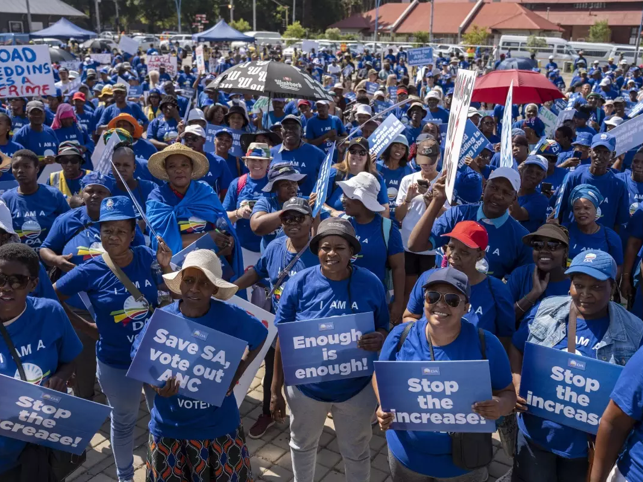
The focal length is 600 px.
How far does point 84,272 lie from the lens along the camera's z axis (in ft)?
12.7

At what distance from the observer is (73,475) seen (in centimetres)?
428

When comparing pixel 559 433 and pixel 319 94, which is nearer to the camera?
pixel 559 433

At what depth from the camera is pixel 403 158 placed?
697 centimetres

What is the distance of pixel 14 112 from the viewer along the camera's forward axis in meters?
9.87

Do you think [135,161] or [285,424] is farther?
[135,161]

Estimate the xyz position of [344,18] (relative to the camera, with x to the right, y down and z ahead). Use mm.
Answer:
(2817, -27307, 73275)

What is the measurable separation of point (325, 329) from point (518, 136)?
16.3ft

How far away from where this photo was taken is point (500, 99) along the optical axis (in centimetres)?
867

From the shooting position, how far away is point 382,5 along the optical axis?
74.1 meters

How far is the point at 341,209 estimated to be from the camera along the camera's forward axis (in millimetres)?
5595

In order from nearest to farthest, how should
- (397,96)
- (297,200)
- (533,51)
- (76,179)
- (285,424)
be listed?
(297,200), (285,424), (76,179), (397,96), (533,51)

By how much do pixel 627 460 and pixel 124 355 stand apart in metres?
2.95

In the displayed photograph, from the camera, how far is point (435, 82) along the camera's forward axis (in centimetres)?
2072

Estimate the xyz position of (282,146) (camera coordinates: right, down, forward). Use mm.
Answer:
(-467, -1127, 7149)

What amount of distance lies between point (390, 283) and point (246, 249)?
1472 millimetres

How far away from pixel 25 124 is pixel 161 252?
655cm

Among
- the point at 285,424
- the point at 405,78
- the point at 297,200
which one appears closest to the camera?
the point at 297,200

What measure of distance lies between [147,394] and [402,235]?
2.89 meters

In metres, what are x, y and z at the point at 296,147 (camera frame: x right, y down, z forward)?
(-0.30, -1.11, 7.13)

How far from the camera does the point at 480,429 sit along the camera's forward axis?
2.99 m

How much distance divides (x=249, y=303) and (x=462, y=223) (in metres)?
1.51

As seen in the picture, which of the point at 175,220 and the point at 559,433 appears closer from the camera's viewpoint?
the point at 559,433
